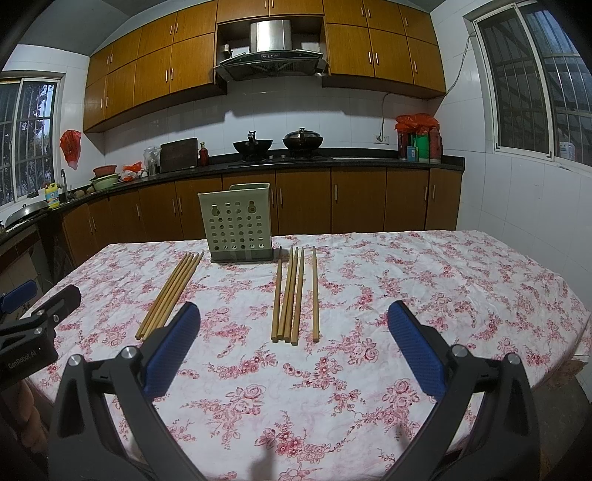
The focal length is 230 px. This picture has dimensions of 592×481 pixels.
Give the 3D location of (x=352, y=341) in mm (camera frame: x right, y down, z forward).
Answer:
(69, 118, 244)

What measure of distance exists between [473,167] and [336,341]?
75.76 inches

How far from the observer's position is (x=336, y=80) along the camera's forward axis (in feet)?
5.203

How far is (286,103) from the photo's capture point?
1830 millimetres

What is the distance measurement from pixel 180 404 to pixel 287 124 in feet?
7.009

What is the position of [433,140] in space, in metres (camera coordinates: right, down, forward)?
(1.306, -0.950, 1.696)

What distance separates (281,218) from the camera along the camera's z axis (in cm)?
163.2

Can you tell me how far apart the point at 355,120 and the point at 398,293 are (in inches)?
80.15

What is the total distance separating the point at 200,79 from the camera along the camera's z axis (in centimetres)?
138.7

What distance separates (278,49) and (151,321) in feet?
6.060

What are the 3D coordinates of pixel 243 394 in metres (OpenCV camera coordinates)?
(-0.050, 0.150, 0.181)

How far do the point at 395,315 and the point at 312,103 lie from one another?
2174 millimetres

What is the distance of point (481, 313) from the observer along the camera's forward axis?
242 mm

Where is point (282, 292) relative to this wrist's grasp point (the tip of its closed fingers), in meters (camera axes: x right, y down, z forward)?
(-0.019, 0.043, 0.218)

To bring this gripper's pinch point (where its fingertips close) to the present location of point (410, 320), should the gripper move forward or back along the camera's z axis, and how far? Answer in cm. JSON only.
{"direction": "back", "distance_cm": 3.6}

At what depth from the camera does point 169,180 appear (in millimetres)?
1500

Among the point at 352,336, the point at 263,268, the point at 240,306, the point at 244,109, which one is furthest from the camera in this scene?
the point at 244,109

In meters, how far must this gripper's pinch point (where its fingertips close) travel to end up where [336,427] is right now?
0.130

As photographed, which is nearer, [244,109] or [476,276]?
[476,276]

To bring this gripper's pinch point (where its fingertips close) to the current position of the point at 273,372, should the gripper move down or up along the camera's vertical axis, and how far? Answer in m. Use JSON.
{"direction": "down", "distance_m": 0.101}

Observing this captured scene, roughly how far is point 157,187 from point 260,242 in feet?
5.007

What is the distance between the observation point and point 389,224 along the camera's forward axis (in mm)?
1665

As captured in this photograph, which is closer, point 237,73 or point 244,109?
point 237,73

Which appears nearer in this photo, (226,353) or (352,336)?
(226,353)

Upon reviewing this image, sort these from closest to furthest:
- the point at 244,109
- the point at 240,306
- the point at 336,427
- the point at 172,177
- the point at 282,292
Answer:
the point at 336,427
the point at 240,306
the point at 282,292
the point at 172,177
the point at 244,109

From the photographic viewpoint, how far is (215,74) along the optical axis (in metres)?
1.405

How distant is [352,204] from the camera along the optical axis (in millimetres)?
1604
